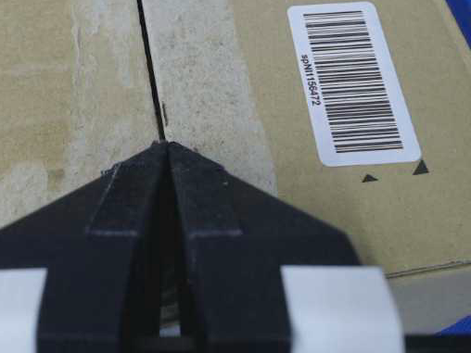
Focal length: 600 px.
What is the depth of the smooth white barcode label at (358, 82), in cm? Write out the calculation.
True size ≈ 2.9 cm
Edges: (306, 94), (396, 74)
Size in the image = sqrt((396 - 306)^2 + (94 - 74)^2) = 92 px
Distance = focal length * true size / size in the image = 600 * 2.9 / 92 = 18.9 cm
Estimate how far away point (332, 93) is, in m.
0.179
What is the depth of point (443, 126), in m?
0.172
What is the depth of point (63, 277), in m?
0.083
